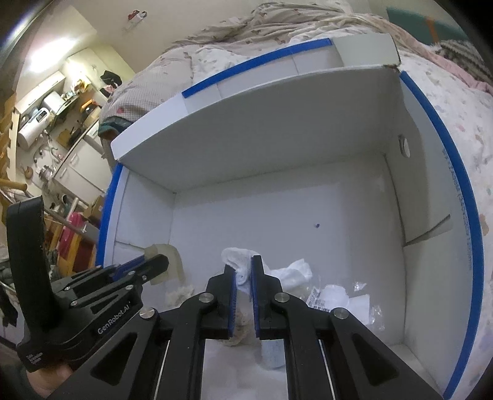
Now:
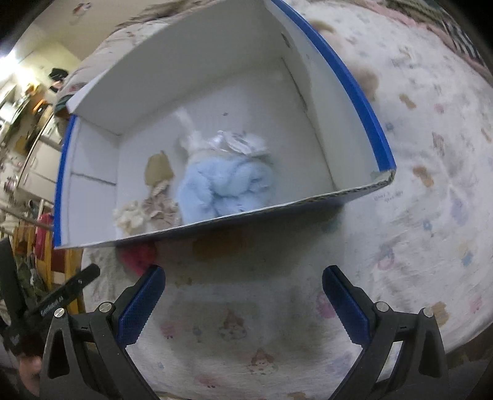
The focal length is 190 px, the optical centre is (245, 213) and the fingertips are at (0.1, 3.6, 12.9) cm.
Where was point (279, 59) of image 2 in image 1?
[380, 155]
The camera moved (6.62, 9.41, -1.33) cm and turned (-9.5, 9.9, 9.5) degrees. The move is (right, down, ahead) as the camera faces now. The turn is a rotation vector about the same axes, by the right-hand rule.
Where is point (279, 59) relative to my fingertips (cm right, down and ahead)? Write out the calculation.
Match in image 1: (380, 155)
Lens distortion: too large to triangulate
Depth ≈ 19.7 cm
Right of the camera ≈ 4.8 cm
Down from the camera ≈ -21.6 cm
From the fingertips = (right, down, depth) − fingertips = (4.8, -21.6, 19.7) − (0.1, 3.6, 12.9) = (4.7, -25.2, 6.8) cm
Between the fingers? no
